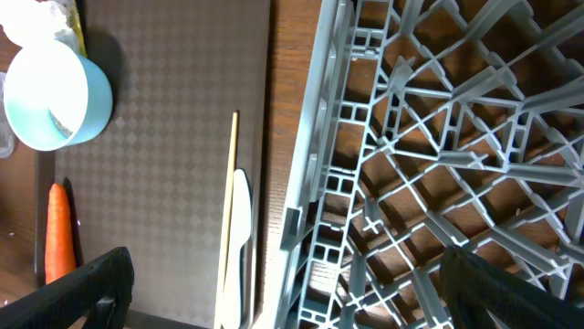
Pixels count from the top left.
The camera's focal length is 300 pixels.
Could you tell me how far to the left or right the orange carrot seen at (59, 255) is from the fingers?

For the orange carrot seen at (59, 255): 278 mm to the left.

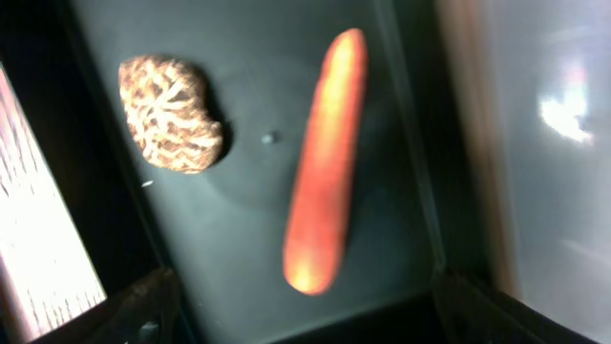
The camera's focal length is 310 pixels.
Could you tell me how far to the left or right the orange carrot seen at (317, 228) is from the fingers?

For the orange carrot seen at (317, 228): 6 mm to the right.

